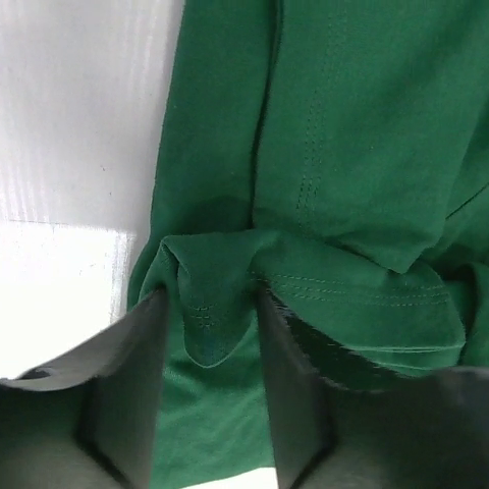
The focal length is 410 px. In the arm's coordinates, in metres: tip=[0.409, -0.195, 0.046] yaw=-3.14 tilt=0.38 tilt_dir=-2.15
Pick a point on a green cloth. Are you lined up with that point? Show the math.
Green cloth: at (348, 162)
Spot straight below the gripper: (207, 296)
Error right in the image ≈ 0.054 m
Error up in the image ≈ 0.043 m
Image right, in the arm's axes = (cos(yaw), sin(yaw)) = (cos(-3.14), sin(-3.14)) = (-1.000, -0.002)
Image up, in the arm's axes = (-sin(yaw), cos(yaw)) = (0.002, -1.000)
Move = error right · image right + error up · image up = 0.054 · (-1.000, -0.002) + 0.043 · (0.002, -1.000) = (-0.054, -0.043) m
Goal = tip + move = (0.409, -0.195) + (-0.054, -0.043) = (0.355, -0.238) m
Distance to move = √((-0.054)² + (-0.043)²) = 0.069 m
Lined up (within 0.02 m)? 0.069 ≥ 0.02, so no
